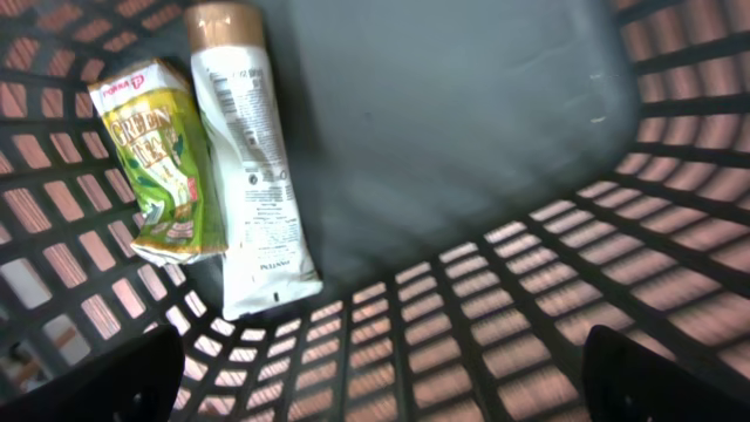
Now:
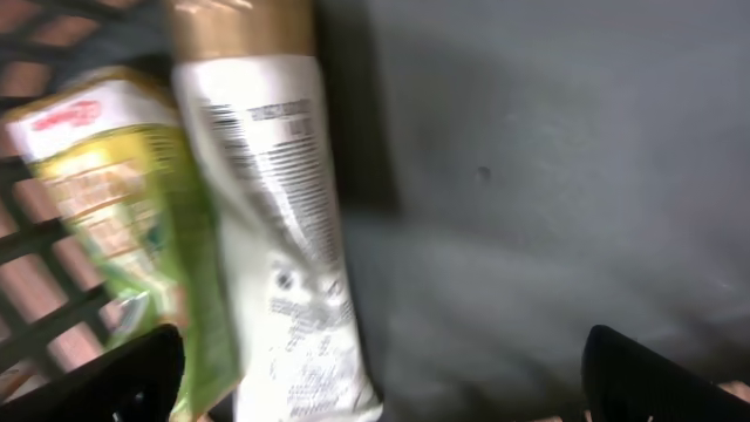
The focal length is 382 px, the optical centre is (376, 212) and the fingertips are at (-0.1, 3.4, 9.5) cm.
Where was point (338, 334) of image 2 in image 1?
[285, 207]
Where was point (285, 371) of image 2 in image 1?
[254, 238]
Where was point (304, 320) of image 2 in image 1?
[264, 202]
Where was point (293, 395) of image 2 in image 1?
[260, 255]
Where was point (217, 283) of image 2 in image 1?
[213, 183]
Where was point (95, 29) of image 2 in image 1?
[135, 41]
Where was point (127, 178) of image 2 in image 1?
[160, 116]
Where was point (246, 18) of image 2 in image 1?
[228, 28]
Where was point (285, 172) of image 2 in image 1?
[251, 106]
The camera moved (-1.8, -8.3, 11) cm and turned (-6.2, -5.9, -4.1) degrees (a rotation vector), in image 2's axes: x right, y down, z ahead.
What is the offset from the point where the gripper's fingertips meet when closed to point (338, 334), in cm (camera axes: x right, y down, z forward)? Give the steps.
In image 1: (285, 207)
Lens distortion: small
Corrected for the turn = (285, 207) rotated by (6.2, 5.9, 4.1) degrees = (327, 161)
Disparity in y = 161 - 334 = -173 px
Pixels from centre = 161 - 212 = -51 px
Depth = (focal length × move down - pixels from centre × move ahead) / disparity = (382 × (-8.3) - (-51) × 11) / (-173) = (-3170.6 - (-561)) / (-173) = -2609.6 / (-173) = 15.1 cm
Right of the camera = (x - centre x) × depth / focal length = (338 - 376) × 15.1 / 382 = -1.5 cm
Down from the camera = (y - centre y) × depth / focal length = (334 - 212) × 15.1 / 382 = 4.8 cm
Offset = (right, down, depth) - fingertips = (-1.5, 4.8, 15.1) - (-0.1, 3.4, 9.5) = (-1.4, 1.4, 5.6) cm
Between the fingers? no
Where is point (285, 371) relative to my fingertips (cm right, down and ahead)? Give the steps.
In image 1: (254, 238)
Lens distortion: small
Corrected for the turn = (254, 238) rotated by (6.2, 5.9, 4.1) degrees = (296, 189)
Disparity in y = 189 - 371 = -182 px
Pixels from centre = 189 - 212 = -23 px
Depth = (focal length × move down - pixels from centre × move ahead) / disparity = (382 × (-8.3) - (-23) × 11) / (-182) = (-3170.6 - (-253)) / (-182) = -2917.6 / (-182) = 16.0 cm
Right of the camera = (x - centre x) × depth / focal length = (285 - 376) × 16.0 / 382 = -3.8 cm
Down from the camera = (y - centre y) × depth / focal length = (371 - 212) × 16.0 / 382 = 6.7 cm
Offset = (right, down, depth) - fingertips = (-3.8, 6.7, 16.0) - (-0.1, 3.4, 9.5) = (-3.7, 3.3, 6.5) cm
Between the fingers? no
